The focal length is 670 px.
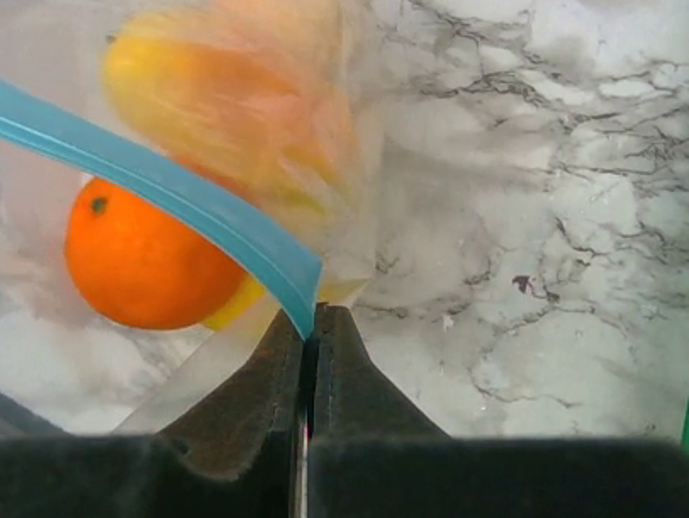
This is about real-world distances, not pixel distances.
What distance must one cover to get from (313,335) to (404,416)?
0.040 meters

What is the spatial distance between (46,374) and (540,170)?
15.05 inches

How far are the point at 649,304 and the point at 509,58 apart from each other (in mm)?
145

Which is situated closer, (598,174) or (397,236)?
(598,174)

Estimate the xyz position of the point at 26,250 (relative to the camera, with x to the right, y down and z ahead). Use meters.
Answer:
(-0.243, -0.007, 0.507)

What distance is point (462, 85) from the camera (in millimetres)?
360

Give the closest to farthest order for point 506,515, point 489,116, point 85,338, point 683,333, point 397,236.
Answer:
point 506,515
point 683,333
point 489,116
point 397,236
point 85,338

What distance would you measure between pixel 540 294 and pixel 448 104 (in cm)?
11.4

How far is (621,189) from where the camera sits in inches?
12.86

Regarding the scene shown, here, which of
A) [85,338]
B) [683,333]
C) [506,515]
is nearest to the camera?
[506,515]

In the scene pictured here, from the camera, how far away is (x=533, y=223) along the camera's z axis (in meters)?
0.345

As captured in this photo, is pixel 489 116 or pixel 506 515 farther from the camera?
pixel 489 116

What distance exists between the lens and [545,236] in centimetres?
34.3

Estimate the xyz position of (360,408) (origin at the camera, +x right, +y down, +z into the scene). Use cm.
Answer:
(0.2, 2.0, 8.8)

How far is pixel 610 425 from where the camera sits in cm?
33.1

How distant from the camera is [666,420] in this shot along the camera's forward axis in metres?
0.320

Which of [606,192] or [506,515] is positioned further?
[606,192]

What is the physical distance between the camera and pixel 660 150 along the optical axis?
319mm

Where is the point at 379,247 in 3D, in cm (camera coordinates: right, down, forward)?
(2.0, -0.7, 38.3)

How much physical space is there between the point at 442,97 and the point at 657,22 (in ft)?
0.370

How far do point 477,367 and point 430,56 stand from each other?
0.173 meters

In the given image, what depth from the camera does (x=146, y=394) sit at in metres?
0.456

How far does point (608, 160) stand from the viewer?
12.95 inches
